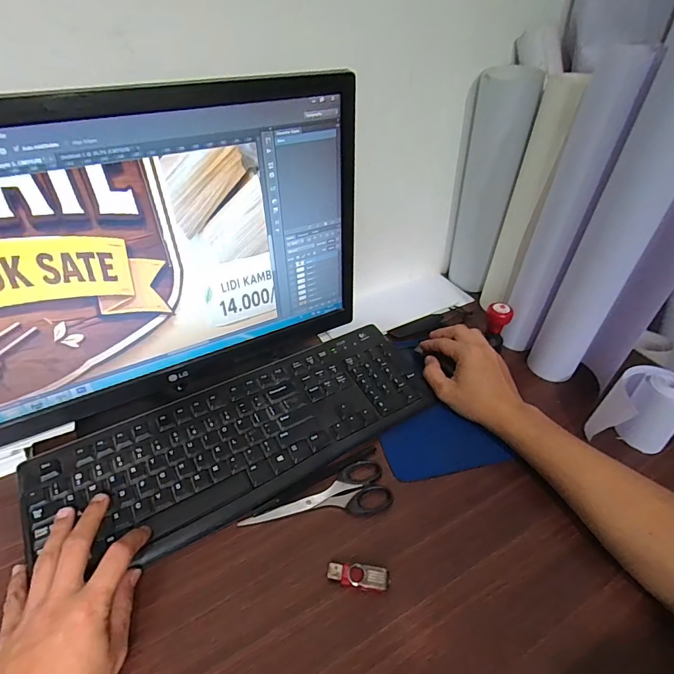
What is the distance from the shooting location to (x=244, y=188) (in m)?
0.37

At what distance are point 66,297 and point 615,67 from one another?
52.6 cm

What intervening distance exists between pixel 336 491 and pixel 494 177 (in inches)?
18.60

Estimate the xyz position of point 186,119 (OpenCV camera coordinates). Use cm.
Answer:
(-11.7, -16.9, 31.9)

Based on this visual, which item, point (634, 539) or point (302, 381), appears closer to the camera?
point (634, 539)

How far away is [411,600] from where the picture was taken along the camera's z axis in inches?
13.90

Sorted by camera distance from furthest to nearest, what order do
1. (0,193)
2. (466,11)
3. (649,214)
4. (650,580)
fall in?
(466,11) → (649,214) → (650,580) → (0,193)

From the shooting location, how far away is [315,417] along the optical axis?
1.551 ft

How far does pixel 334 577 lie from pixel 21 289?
354 mm

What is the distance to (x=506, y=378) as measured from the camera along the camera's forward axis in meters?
0.49

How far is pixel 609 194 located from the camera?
42.9 centimetres

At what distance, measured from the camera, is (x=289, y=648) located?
327 millimetres

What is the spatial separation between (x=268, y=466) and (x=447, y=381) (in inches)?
9.19

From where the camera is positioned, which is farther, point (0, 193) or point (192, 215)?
point (192, 215)

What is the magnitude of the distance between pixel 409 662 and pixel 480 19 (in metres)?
0.69

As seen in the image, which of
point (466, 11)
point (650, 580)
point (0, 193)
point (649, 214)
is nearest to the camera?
point (0, 193)

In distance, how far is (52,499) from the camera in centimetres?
38.8

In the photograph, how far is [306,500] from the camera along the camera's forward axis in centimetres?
41.9

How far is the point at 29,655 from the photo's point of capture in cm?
28.1

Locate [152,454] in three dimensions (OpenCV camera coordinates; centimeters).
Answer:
(-19.3, 12.3, 42.7)

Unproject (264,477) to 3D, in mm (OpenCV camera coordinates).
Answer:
(-75, 145, 422)

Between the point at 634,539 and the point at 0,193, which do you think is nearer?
the point at 0,193

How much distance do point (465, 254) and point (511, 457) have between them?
1.200 feet
